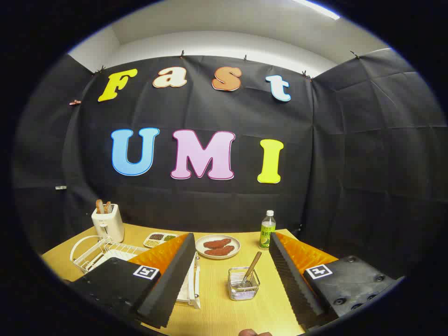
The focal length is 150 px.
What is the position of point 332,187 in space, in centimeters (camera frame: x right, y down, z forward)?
(68.9, 13.5, 78.5)

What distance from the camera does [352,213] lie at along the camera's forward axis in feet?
2.016

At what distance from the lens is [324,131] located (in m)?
0.884

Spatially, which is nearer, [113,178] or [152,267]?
[152,267]

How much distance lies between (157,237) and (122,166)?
19.72 inches

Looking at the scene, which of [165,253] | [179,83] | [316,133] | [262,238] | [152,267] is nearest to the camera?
[152,267]

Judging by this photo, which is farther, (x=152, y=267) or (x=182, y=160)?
(x=182, y=160)

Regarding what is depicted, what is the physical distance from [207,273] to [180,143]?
0.728 meters

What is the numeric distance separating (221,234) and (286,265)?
722 millimetres

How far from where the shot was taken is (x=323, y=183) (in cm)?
85.8

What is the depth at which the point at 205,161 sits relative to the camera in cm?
83.6

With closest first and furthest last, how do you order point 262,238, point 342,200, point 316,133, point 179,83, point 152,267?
point 152,267
point 262,238
point 342,200
point 179,83
point 316,133

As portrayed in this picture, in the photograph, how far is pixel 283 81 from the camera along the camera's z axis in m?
0.940

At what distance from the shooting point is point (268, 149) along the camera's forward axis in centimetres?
90.3

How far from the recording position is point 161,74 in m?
0.820

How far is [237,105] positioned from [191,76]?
419mm

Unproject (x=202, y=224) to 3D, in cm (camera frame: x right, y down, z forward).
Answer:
(-13.0, 37.1, 81.7)

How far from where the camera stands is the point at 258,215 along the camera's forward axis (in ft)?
2.860

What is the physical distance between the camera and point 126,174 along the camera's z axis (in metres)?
0.765

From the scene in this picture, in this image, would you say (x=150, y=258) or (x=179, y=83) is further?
(x=179, y=83)

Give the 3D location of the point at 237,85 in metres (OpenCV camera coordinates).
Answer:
(0.078, -0.644, 0.895)

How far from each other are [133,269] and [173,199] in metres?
0.790

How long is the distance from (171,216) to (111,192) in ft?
1.395
